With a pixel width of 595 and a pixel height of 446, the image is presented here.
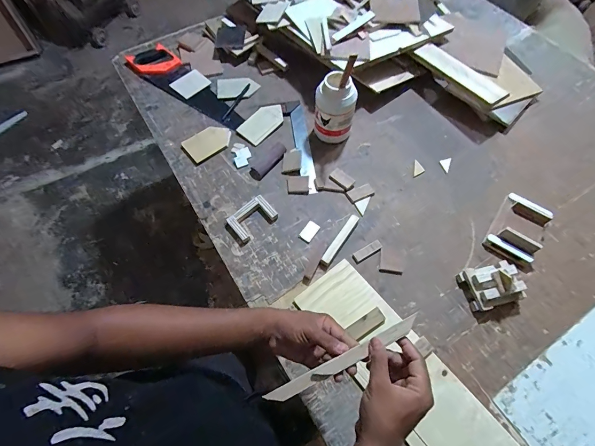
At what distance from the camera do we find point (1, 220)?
1.595 m

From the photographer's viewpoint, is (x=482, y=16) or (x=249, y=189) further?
(x=482, y=16)

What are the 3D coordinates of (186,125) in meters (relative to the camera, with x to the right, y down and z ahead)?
(-0.300, -0.265, 0.855)

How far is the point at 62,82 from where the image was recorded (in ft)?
6.166

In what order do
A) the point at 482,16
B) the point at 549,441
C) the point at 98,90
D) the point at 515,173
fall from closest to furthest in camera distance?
the point at 549,441
the point at 515,173
the point at 482,16
the point at 98,90

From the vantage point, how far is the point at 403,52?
0.847m

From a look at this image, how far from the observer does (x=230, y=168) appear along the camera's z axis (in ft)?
2.620

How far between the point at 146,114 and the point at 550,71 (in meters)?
1.168

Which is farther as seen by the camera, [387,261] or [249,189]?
[249,189]

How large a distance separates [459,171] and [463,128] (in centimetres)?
14.7

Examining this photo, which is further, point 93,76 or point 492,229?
point 93,76

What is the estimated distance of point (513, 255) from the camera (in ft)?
2.177

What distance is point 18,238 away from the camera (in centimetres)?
154.0

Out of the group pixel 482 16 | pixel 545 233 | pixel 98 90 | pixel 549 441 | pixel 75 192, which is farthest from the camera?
pixel 98 90

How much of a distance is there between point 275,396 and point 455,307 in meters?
0.406

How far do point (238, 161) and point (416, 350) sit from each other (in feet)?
1.935

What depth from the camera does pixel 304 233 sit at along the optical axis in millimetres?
707

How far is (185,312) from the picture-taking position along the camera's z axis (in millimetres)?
445

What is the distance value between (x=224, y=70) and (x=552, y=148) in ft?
3.090

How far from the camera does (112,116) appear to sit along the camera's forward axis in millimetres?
1945

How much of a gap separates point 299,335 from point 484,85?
745mm

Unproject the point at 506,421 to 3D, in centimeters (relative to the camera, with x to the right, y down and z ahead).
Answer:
(36.1, 34.3, 54.5)

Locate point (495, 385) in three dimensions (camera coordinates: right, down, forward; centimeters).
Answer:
(35.8, 29.5, 57.0)
